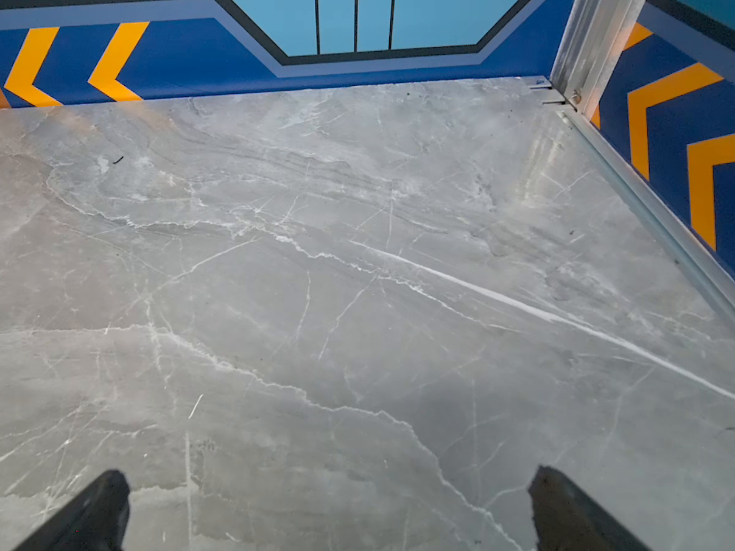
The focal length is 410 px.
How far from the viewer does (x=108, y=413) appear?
0.19 meters

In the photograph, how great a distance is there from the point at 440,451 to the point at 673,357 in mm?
131

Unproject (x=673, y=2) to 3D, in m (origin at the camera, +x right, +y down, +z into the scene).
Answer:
(0.248, -0.210, 0.352)

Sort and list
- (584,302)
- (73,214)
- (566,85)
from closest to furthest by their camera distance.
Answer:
(584,302) → (73,214) → (566,85)

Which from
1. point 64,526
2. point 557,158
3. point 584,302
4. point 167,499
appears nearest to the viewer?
point 64,526

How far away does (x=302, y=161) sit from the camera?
31.6cm

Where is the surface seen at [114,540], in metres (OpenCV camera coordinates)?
(-0.056, 0.055, 0.088)

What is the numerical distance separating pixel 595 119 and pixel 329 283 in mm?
370

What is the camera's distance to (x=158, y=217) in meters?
0.27

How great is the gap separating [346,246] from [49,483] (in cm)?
18.3

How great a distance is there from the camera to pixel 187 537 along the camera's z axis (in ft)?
0.53

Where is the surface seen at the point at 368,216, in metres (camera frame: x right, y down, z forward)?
(-0.001, -0.038, 0.279)

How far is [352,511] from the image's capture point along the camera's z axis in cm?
17.1

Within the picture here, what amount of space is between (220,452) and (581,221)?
0.834 ft

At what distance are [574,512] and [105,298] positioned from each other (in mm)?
240

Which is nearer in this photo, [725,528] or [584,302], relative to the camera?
[725,528]

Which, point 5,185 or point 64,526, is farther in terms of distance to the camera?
point 5,185

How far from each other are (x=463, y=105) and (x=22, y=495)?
0.39 m

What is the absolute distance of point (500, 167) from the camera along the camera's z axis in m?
0.32

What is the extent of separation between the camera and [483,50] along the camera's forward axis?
431 mm

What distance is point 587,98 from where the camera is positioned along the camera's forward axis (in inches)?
17.52

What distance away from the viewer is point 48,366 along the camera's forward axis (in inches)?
7.83

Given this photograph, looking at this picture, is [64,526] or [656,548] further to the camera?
[656,548]
